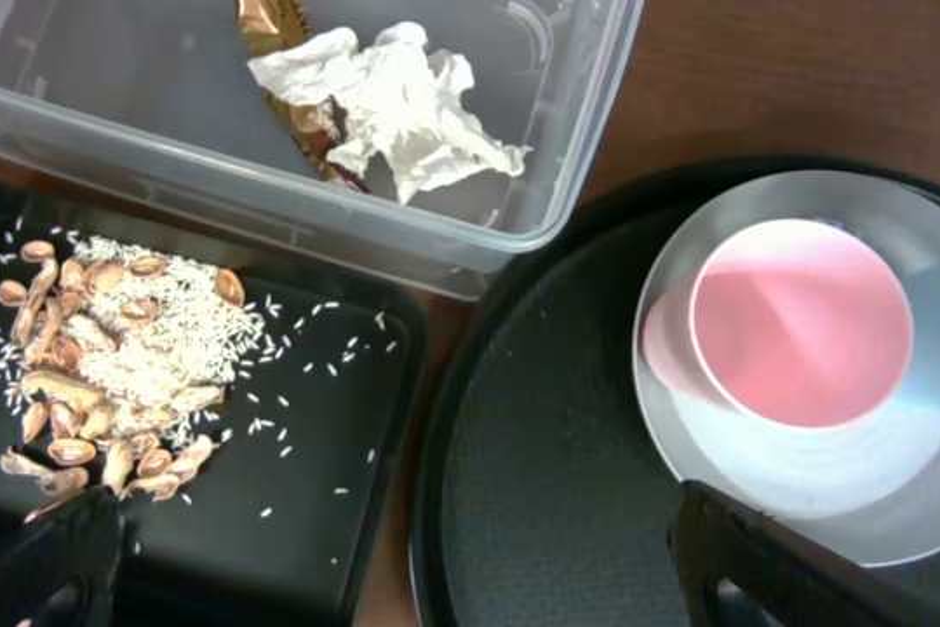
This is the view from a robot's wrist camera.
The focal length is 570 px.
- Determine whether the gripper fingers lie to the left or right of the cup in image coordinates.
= left
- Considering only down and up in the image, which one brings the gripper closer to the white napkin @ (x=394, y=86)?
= up
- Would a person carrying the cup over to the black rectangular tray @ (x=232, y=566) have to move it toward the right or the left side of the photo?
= left
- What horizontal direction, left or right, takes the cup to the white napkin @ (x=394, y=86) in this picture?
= left
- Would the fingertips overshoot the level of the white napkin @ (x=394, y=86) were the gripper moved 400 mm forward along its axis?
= yes
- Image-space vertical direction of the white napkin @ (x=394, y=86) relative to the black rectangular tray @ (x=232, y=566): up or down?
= up
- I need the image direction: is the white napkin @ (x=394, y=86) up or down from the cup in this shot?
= up
